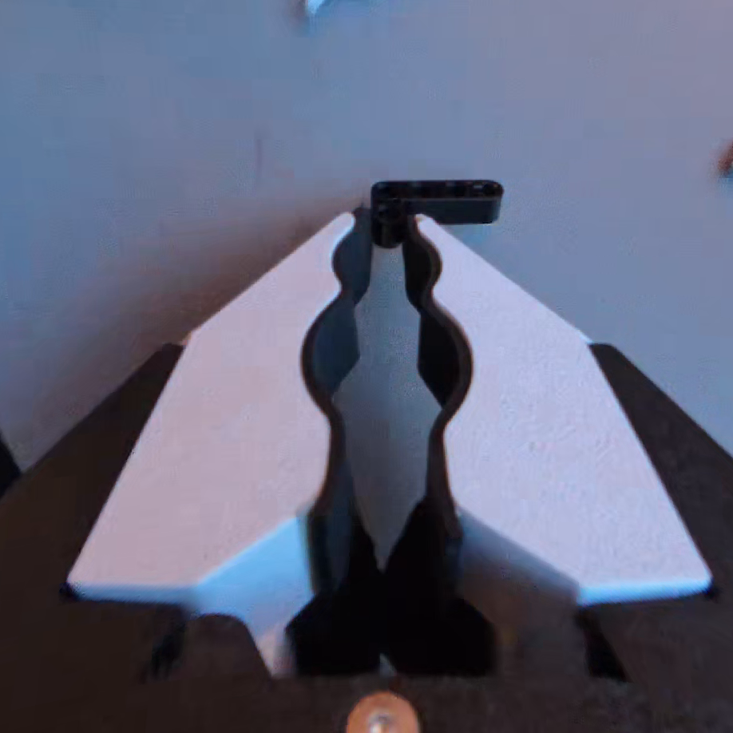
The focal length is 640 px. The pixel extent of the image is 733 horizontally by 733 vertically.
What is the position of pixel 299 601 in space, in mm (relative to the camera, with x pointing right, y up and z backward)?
(-7, -26, -77)

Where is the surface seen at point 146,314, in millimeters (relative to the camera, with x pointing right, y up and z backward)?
(-61, 16, -181)

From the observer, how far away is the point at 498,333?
0.319 feet

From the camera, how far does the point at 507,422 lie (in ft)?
0.273

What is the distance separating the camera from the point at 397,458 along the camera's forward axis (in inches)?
6.40

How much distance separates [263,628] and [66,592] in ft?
0.068

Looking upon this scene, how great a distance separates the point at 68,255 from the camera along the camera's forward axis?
189mm

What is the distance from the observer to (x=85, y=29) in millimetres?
192

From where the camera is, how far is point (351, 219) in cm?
12.7

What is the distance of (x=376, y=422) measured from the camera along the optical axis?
0.539 feet

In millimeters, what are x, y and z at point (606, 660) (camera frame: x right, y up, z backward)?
(22, -27, -63)

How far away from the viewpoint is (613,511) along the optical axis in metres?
0.072

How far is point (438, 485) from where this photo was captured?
76 millimetres
